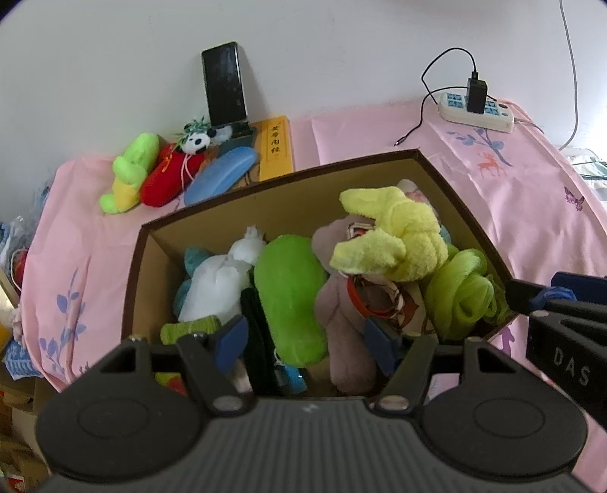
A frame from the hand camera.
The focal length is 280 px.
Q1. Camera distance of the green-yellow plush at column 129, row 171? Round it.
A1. 43 cm

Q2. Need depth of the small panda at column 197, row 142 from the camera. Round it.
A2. 47 cm

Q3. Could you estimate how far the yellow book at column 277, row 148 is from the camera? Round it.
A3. 49 cm

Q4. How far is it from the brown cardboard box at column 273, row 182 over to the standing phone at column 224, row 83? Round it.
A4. 31 cm

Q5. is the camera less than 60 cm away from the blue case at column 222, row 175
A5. yes

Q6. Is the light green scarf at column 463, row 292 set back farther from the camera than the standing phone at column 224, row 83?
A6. no

